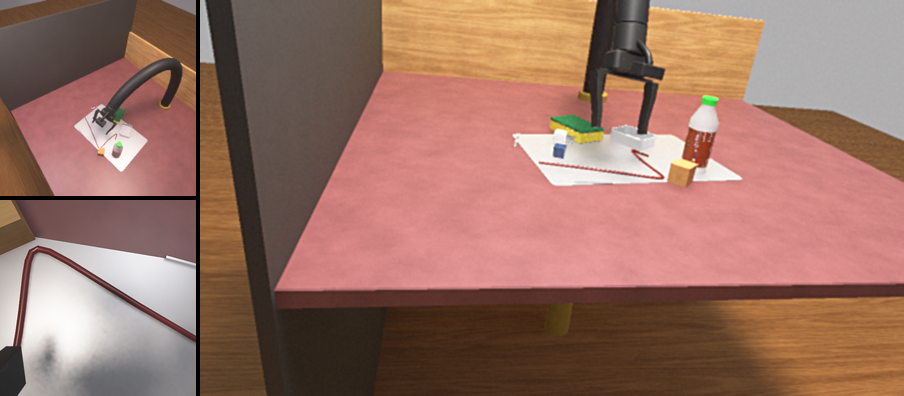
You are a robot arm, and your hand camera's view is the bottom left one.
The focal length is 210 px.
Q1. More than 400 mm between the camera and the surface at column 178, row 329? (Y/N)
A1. N

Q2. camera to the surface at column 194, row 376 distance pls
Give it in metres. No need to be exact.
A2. 0.19 m

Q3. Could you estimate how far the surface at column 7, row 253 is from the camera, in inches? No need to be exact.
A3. 7 in

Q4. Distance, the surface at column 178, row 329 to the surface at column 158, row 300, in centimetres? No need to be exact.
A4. 3 cm

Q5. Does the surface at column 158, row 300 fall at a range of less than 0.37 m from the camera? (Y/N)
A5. Y

